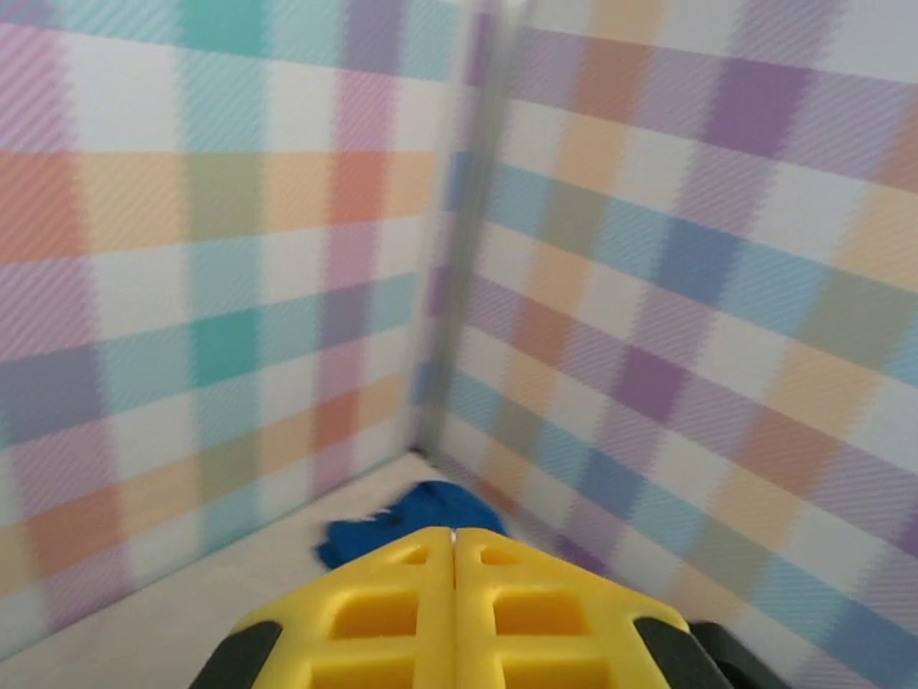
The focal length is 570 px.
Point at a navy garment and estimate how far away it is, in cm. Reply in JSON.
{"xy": [435, 503], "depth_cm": 85.0}
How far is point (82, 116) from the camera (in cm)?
44.7
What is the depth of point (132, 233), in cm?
51.4
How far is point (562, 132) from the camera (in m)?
0.74
